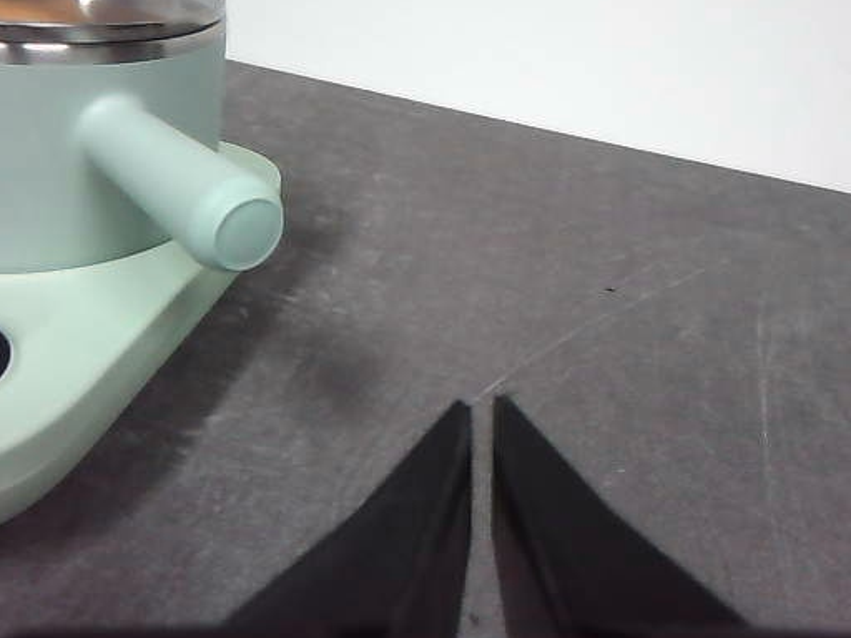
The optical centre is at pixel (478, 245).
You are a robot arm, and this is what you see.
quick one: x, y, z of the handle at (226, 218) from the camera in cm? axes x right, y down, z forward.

(-7.5, -0.8, 22.3)

